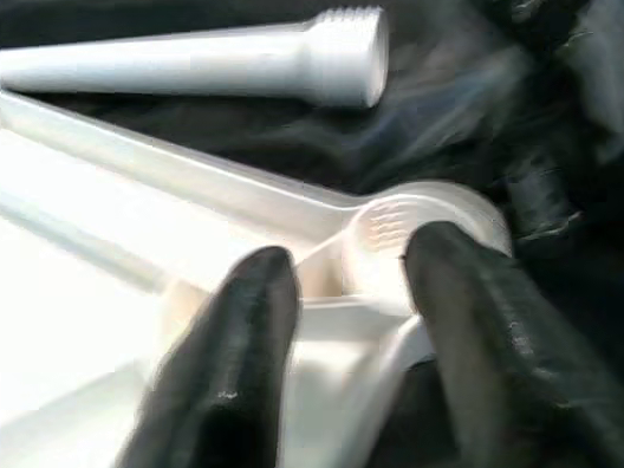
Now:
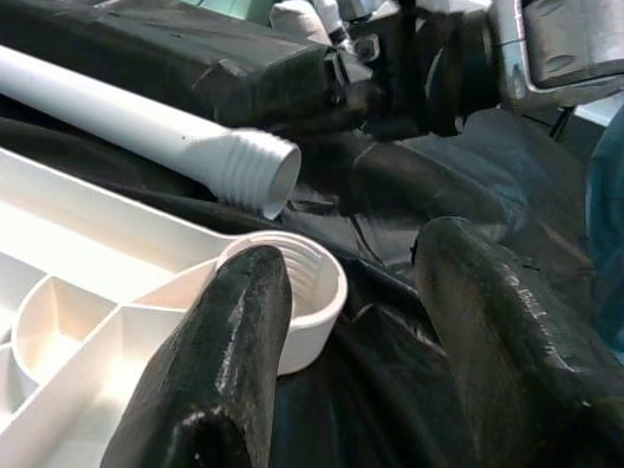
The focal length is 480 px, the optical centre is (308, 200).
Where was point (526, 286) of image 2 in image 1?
on the gripper
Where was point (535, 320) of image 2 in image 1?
on the gripper
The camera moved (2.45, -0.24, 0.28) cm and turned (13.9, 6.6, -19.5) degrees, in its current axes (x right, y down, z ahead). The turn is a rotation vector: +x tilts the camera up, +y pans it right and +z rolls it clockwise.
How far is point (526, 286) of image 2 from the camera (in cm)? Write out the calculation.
In image 1: it moves with the camera, so can't triangulate
Depth ≈ 7.0 cm
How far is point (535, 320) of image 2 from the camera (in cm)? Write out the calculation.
In image 1: it moves with the camera, so can't triangulate
Depth ≈ 6.3 cm
